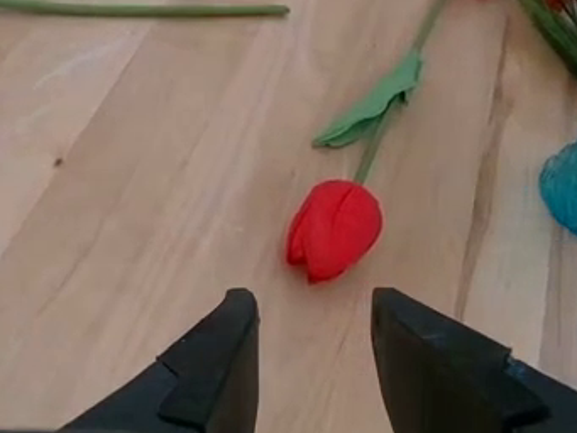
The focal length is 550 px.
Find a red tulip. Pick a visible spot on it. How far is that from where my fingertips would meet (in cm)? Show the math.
Where the fingertips would meet: at (312, 320), depth: about 11.0 cm
Red tulip: at (334, 232), depth: about 22.5 cm
Forward = object depth - fingertip depth = 22.5 - 11.0 = 11.5 cm
Right of the fingertips: about 2.0 cm
Down from the fingertips: about -1.6 cm
Straight-line distance = sqrt(forward^2 + right^2 + down^2) = sqrt(11.5^2 + 2.0^2 + (-1.6)^2) = 11.8 cm
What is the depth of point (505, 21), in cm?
35.9
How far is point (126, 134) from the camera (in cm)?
24.8
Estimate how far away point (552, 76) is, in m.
0.349
